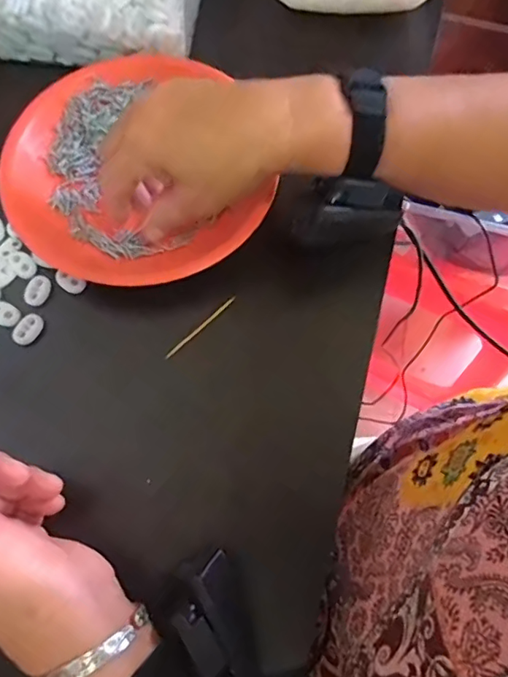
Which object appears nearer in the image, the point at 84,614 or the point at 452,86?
the point at 84,614

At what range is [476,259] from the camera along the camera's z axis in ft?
2.20

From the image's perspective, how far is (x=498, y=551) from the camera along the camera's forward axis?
223 mm

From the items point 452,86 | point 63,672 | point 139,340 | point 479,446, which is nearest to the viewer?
point 63,672

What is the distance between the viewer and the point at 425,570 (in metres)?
0.27

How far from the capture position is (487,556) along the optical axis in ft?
0.74

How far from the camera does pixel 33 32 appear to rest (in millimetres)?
412

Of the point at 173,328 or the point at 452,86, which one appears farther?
the point at 173,328

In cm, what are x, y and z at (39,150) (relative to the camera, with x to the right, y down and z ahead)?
(-16.1, -14.1, 39.7)

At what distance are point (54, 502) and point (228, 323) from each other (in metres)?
0.18

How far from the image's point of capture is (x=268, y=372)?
1.342 feet

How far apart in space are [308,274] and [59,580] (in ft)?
0.85

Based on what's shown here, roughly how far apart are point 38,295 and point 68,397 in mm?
74

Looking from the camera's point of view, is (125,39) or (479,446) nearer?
(479,446)

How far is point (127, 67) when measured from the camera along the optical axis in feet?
1.35

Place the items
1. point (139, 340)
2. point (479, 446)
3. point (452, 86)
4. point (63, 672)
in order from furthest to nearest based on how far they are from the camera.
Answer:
point (139, 340), point (452, 86), point (479, 446), point (63, 672)

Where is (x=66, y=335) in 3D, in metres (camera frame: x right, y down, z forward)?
(-0.131, -0.002, 0.370)

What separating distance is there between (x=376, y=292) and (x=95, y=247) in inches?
8.23

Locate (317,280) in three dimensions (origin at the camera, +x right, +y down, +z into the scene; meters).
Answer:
(0.048, -0.044, 0.399)

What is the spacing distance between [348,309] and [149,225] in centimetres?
15.8

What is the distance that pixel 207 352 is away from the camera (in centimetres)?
40.3

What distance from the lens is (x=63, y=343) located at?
1.206 ft

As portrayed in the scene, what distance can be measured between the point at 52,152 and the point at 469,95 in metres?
0.29
